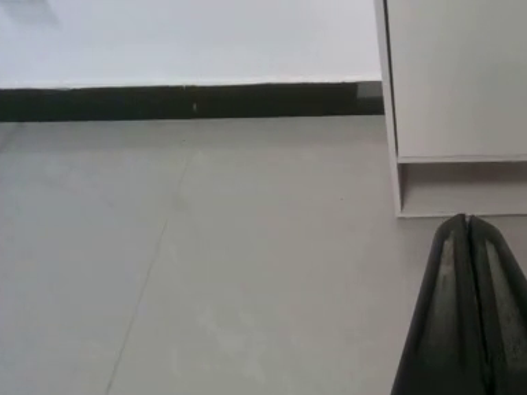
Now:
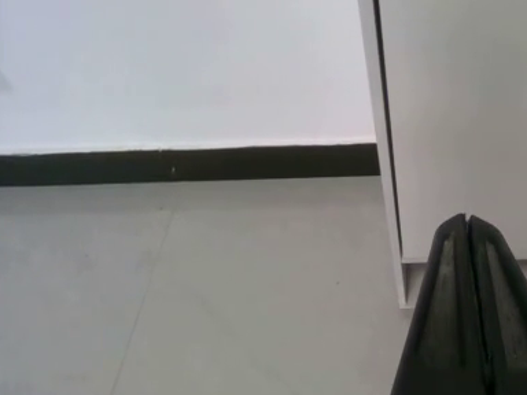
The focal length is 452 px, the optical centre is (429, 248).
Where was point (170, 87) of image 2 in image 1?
[197, 23]
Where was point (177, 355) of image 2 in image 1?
[203, 254]
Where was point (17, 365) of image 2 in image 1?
[64, 262]
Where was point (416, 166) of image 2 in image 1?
[412, 58]
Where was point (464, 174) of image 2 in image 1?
[451, 67]
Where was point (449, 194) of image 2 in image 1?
[439, 87]
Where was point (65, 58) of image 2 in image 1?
out of view
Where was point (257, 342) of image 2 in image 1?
[273, 244]
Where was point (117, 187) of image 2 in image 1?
[143, 122]
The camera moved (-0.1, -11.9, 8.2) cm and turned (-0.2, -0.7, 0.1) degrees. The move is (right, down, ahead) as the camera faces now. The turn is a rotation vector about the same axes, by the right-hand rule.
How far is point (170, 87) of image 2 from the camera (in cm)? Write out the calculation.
Match in image 1: (197, 23)
Lens distortion: small
With the camera's turn undone = (197, 23) rotated by (0.2, 0.7, -0.1) degrees = (203, 23)
Disparity in y = 23 - 87 = -64 px
Pixels from centre = 23 - 248 = -225 px
Depth = (focal length * move down - pixels from centre * move ahead) / disparity = (452 * (-11.9) - (-225) * 8.2) / (-64) = (-5378.8 - (-1845)) / (-64) = -3533.8 / (-64) = 55.2 cm
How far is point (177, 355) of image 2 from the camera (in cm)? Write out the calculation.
Match in image 1: (203, 254)
Lens distortion: small
With the camera's turn undone = (203, 254) rotated by (0.2, 0.7, -0.1) degrees = (210, 253)
Disparity in y = 253 - 355 = -102 px
Pixels from centre = 253 - 248 = 5 px
Depth = (focal length * move down - pixels from centre * move ahead) / disparity = (452 * (-11.9) - 5 * 8.2) / (-102) = (-5378.8 - 41) / (-102) = -5419.8 / (-102) = 53.1 cm
